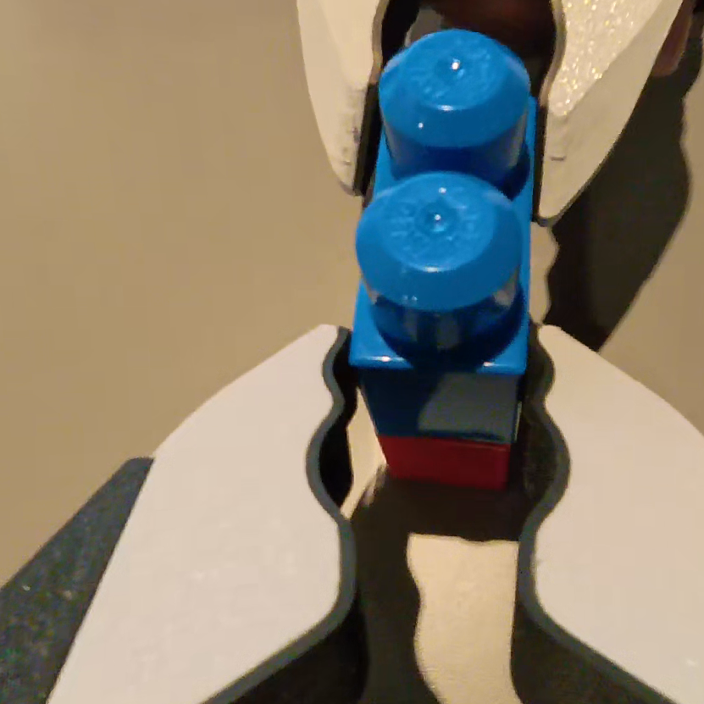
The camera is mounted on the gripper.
In this photo, of the red block located at (446, 463) and the point at (158, 313), the more distant one is the point at (158, 313).
Seen from the camera, the point at (80, 653) lies at a depth of 71 mm.
The camera is separated from the point at (447, 358) by 118 mm.
Between the point at (524, 166) and the point at (74, 189), the nearer to the camera turns out to be the point at (524, 166).
